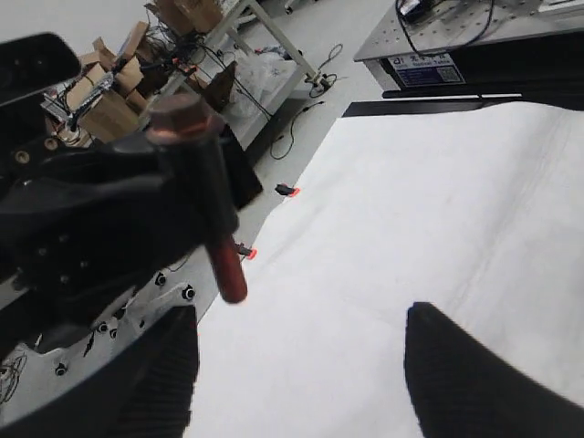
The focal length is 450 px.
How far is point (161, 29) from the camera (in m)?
2.186
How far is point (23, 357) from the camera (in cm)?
291.2
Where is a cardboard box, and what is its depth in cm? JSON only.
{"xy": [110, 119], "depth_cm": 187.5}
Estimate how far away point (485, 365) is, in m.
0.086
